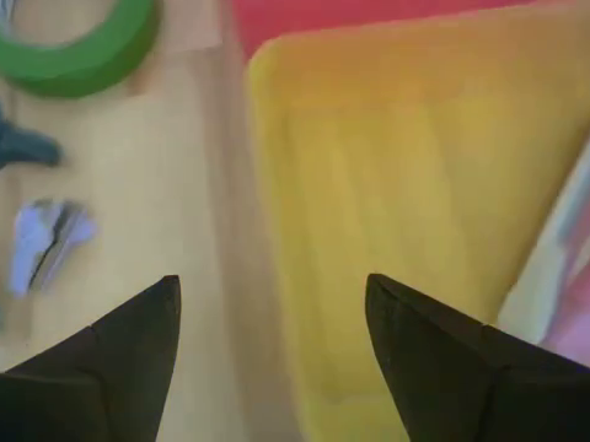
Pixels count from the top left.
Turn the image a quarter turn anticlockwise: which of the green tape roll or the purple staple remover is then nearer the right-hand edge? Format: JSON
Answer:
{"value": "the purple staple remover"}
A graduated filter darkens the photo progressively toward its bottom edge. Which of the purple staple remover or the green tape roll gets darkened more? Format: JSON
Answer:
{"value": "the purple staple remover"}
